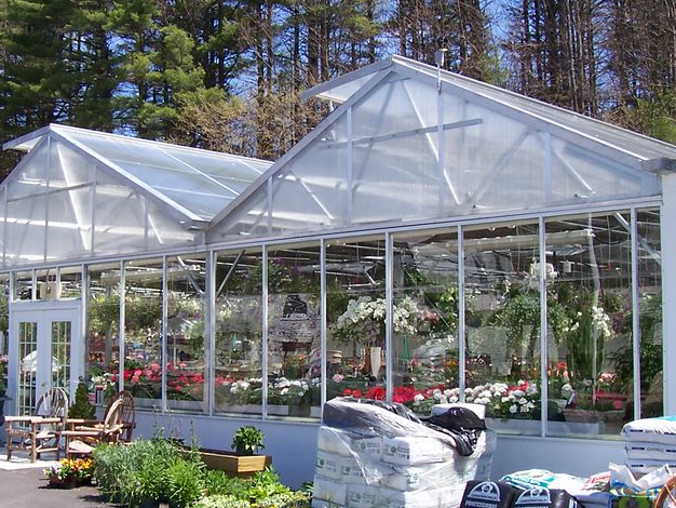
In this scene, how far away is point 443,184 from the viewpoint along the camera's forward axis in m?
10.3

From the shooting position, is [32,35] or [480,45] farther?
[32,35]

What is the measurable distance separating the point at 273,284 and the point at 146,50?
59.7 feet

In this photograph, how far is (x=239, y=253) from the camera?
40.9ft

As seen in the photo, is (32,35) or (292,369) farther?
(32,35)

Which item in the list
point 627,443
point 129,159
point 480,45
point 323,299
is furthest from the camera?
point 480,45

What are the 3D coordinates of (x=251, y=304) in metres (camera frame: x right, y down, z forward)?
(-1.10, 0.64, 12.24)

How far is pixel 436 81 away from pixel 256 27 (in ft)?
59.5

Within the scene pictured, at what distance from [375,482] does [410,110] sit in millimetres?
4267

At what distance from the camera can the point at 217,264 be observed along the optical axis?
1269 centimetres

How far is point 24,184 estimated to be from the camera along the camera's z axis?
15.6 m

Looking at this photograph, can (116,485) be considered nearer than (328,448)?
No

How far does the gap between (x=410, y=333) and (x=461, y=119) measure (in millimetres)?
2319

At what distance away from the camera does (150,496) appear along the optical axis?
31.2ft

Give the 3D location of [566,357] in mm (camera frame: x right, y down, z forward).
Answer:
(2151, 979, 9399)

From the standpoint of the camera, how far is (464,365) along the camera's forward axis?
33.0ft

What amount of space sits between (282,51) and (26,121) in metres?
9.19

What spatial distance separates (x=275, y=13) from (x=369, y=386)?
19.2 metres

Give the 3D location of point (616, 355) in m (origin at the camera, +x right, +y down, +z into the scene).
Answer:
(2.52, 0.92, 9.09)

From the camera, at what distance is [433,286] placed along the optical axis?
10.4 metres

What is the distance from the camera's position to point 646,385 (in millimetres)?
8863

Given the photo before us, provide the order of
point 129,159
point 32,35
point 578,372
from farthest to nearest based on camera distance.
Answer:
point 32,35
point 129,159
point 578,372

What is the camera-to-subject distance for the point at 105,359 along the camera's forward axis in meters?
14.1
